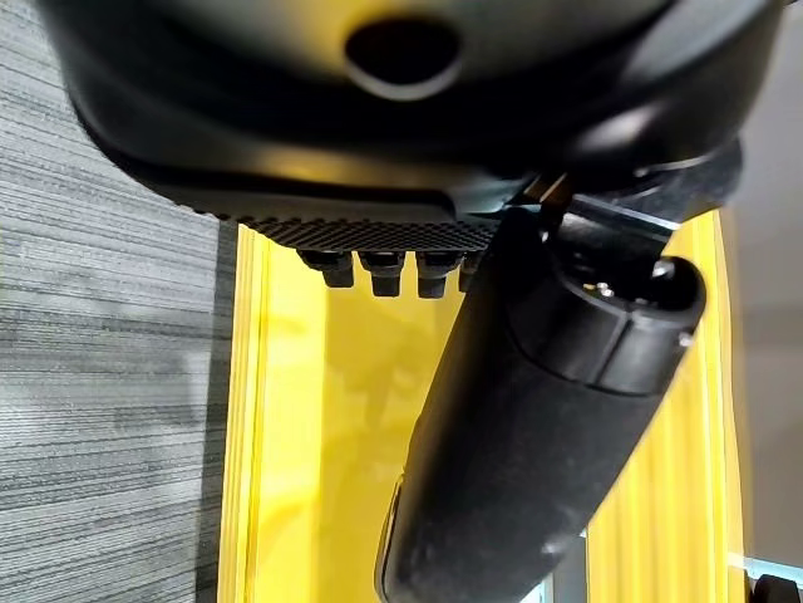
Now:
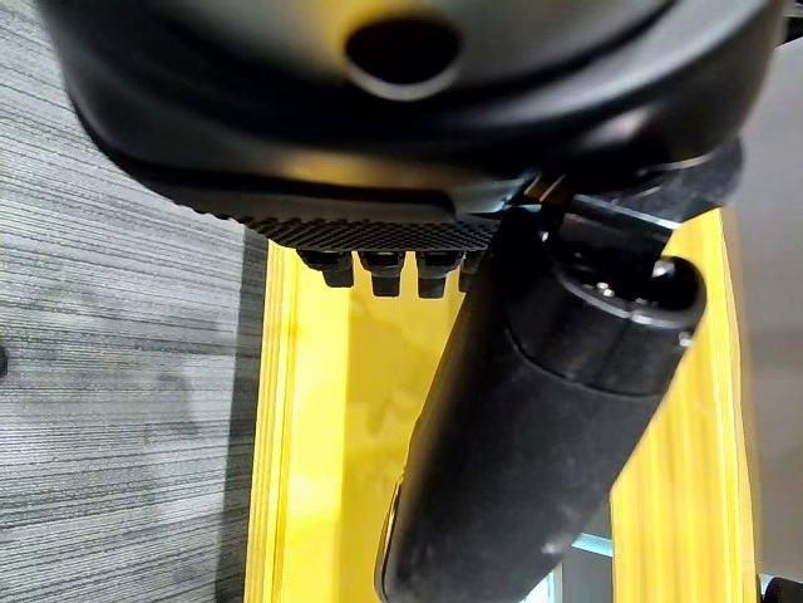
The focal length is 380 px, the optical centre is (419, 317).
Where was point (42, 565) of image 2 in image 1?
[8, 554]
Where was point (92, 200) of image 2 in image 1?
[53, 172]
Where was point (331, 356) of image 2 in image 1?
[308, 338]
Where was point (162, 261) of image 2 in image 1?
[130, 237]
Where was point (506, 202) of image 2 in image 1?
on the gripper
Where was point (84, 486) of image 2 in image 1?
[51, 472]
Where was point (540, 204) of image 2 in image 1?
on the gripper
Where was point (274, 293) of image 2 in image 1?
[245, 270]
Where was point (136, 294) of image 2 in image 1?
[102, 272]
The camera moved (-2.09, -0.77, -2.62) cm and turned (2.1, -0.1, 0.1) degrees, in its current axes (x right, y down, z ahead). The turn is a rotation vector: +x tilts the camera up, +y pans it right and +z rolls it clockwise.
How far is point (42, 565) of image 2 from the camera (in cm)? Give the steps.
In image 1: (8, 554)
Lens distortion: too large to triangulate
Estimated depth ~ 41.7 cm
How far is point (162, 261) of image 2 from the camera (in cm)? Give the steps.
In image 1: (130, 237)
Lens distortion: small
Without the rotation = (130, 237) rotated by (-2.1, 0.1, -0.1) degrees = (133, 252)
Disparity in x = 133 - 162 = -29 px
Pixels from centre = 133 - 419 = -286 px
Depth = (focal length * move right - pixels from centre * move ahead) / disparity = (380 * (-2.09) - (-286) * (-2.62)) / (-29) = (-794.2 - 749.32) / (-29) = -1543.52 / (-29) = 53.2 cm
